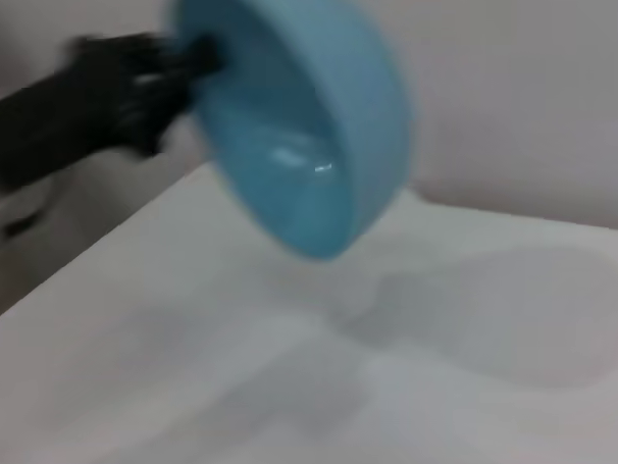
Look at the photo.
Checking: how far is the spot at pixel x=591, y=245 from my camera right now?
17.7 inches

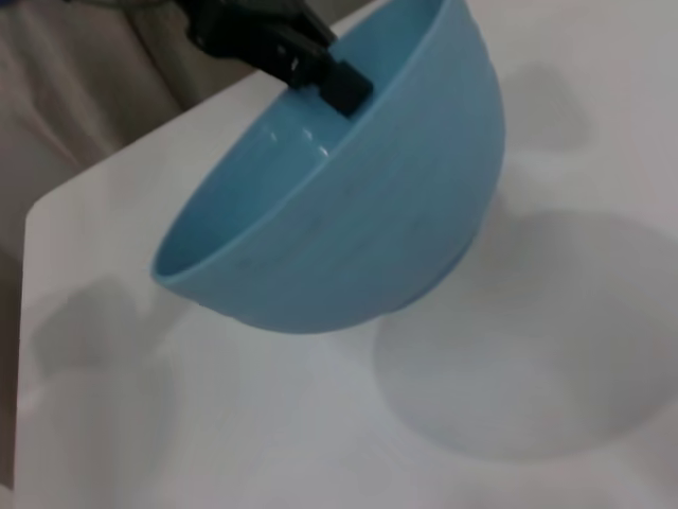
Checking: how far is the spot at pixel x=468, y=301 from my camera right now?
12.5 inches

